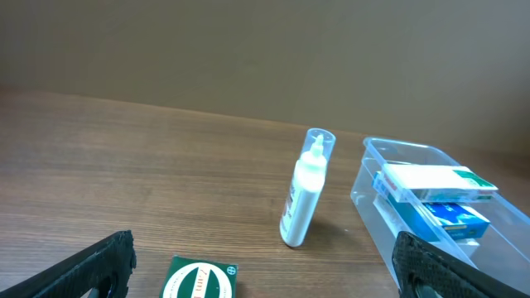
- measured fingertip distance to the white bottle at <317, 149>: 190 mm.
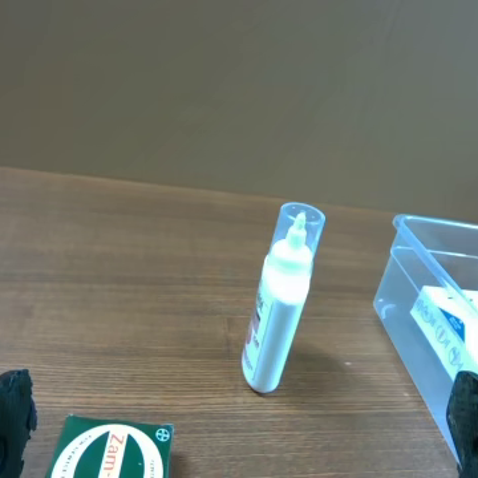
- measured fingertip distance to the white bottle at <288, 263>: 183 mm.
